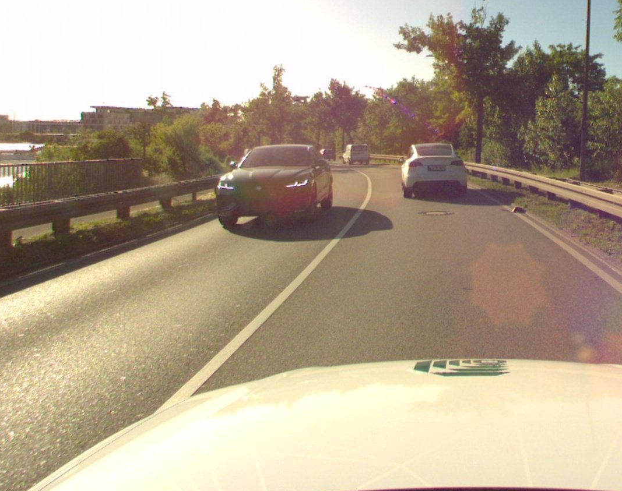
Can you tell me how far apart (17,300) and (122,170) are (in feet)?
39.3

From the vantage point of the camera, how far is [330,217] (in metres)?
12.8

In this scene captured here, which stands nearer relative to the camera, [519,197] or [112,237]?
[112,237]

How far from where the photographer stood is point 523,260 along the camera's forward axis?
7060 millimetres

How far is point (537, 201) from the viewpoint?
1248 cm

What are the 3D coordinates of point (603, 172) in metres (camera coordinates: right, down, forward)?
(11.21, -2.57, 19.92)

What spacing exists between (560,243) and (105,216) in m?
9.60

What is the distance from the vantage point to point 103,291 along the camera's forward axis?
7.24 metres

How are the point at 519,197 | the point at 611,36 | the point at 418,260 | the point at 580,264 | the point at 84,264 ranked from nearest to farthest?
the point at 580,264 → the point at 418,260 → the point at 84,264 → the point at 611,36 → the point at 519,197

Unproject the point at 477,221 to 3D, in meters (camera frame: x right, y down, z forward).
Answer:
(3.31, -0.42, 10.95)

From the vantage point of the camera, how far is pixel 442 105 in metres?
72.3

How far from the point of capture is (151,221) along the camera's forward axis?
12.4 m

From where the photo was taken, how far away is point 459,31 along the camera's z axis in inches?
988

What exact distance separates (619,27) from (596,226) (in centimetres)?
554

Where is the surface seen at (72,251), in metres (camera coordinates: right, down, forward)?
(-3.38, 0.01, 9.68)

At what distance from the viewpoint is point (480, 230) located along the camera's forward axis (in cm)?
966

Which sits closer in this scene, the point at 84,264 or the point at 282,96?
the point at 84,264

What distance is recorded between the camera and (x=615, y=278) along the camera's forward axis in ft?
19.0

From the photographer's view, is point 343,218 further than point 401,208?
No

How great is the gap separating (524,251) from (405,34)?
20.3m

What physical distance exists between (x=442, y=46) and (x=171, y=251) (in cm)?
1974

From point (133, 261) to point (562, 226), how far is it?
6680 millimetres

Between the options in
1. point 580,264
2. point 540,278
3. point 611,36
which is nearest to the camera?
point 540,278
